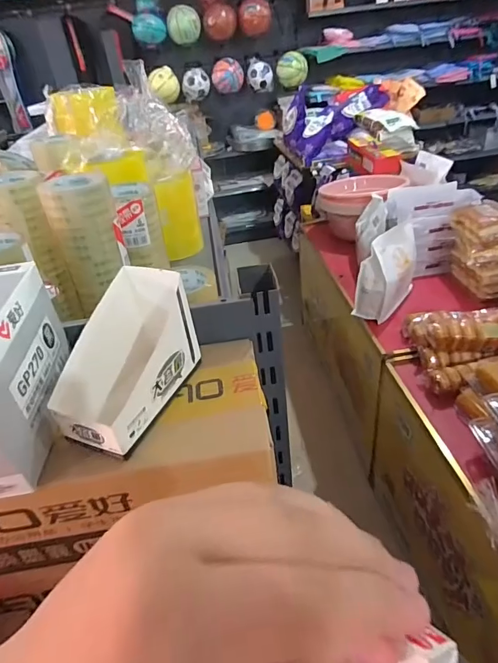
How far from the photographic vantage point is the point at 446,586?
1.134 metres

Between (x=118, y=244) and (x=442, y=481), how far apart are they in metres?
0.944

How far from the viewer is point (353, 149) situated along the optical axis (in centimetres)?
235.7

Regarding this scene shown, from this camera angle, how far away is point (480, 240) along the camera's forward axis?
4.785ft

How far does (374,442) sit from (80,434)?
140.1 cm

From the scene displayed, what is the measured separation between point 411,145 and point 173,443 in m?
2.713

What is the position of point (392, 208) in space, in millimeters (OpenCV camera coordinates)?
(609, -525, 1778)

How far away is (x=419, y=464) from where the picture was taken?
116.7cm

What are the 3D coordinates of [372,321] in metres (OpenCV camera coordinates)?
(0.436, -0.036, 1.477)

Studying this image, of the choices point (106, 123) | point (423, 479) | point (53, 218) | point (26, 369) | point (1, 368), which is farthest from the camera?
point (423, 479)

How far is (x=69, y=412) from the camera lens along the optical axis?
1.129 ft

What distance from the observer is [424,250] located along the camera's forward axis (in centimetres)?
167.4

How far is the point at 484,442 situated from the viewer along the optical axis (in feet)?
3.189

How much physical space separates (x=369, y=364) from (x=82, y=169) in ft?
3.580

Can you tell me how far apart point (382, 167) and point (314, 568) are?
234.3 centimetres

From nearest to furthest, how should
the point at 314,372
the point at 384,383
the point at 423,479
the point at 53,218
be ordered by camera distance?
the point at 53,218
the point at 423,479
the point at 384,383
the point at 314,372

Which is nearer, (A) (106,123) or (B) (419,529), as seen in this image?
(A) (106,123)

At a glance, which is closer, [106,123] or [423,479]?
[106,123]

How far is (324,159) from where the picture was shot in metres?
2.528

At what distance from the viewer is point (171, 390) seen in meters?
0.370

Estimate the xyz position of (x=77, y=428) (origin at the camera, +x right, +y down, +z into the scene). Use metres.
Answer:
(-0.135, 0.077, 0.329)

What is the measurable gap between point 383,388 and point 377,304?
30.2cm

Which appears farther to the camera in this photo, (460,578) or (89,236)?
(460,578)
